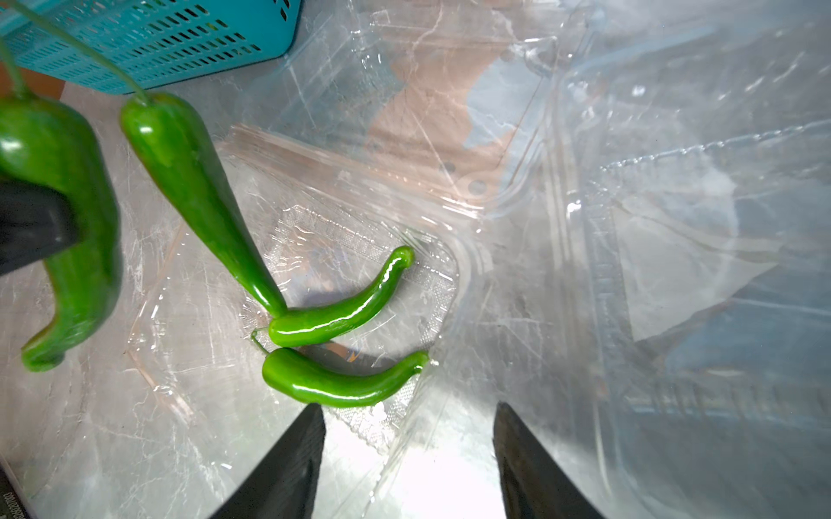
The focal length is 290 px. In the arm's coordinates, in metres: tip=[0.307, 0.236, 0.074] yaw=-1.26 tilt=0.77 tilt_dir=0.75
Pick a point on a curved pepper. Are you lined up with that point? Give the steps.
Curved pepper: at (292, 373)
Spot straight below the gripper: (454, 384)
Gap right in the picture ≈ -0.091 m
Gap up in the picture ≈ 0.002 m
Picture right, in the arm's axes = (cos(yaw), sin(yaw)) = (cos(-1.26), sin(-1.26)) = (0.306, -0.952)
Picture up, in the arm's axes = (-sin(yaw), cos(yaw)) = (0.952, 0.306)
Move = gap right · picture right + gap up · picture up = -0.091 · (0.306, -0.952) + 0.002 · (0.952, 0.306) = (-0.026, 0.087) m
Goal = tip + move = (0.307, 0.236) + (-0.026, 0.087) = (0.281, 0.323) m
Distance to move = √((-0.026)² + 0.087²) = 0.091 m
Lined up (within 0.02 m)? 0.091 ≥ 0.02, so no
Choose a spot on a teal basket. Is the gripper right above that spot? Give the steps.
Teal basket: at (171, 40)
Spot straight below the gripper: (454, 384)
Gap right in the picture ≈ -0.207 m
Gap up in the picture ≈ 0.230 m
Picture right, in the arm's axes = (cos(yaw), sin(yaw)) = (cos(-1.26), sin(-1.26)) = (0.306, -0.952)
Picture up, in the arm's axes = (-sin(yaw), cos(yaw)) = (0.952, 0.306)
Move = gap right · picture right + gap up · picture up = -0.207 · (0.306, -0.952) + 0.230 · (0.952, 0.306) = (0.156, 0.267) m
Goal = tip + move = (0.307, 0.236) + (0.156, 0.267) = (0.463, 0.503) m
Distance to move = √(0.156² + 0.267²) = 0.309 m
Lined up (within 0.02 m)? 0.309 ≥ 0.02, so no
